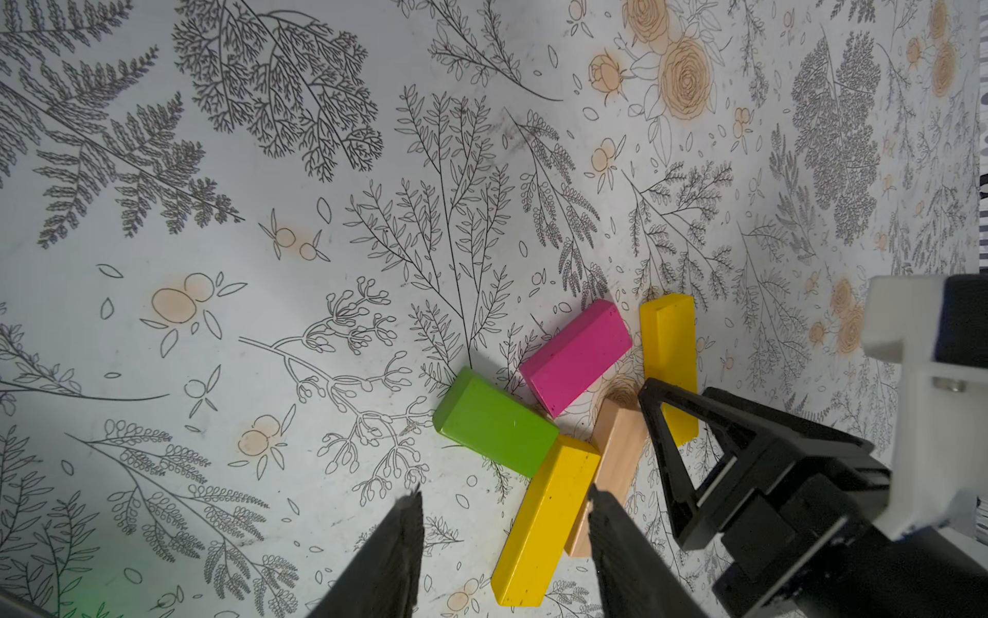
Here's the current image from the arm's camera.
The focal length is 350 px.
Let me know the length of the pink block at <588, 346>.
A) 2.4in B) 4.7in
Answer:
A) 2.4in
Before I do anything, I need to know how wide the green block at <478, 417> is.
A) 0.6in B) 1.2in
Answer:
B) 1.2in
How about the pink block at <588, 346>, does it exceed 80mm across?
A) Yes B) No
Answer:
B) No
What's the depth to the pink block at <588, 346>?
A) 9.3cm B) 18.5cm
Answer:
B) 18.5cm
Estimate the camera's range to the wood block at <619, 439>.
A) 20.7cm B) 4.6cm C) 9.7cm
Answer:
A) 20.7cm
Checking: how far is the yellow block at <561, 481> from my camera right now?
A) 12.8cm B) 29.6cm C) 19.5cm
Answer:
C) 19.5cm
